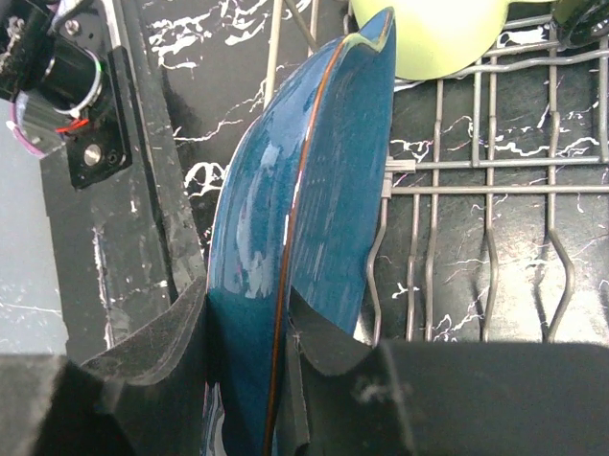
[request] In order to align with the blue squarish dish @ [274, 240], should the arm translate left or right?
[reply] The answer is right.
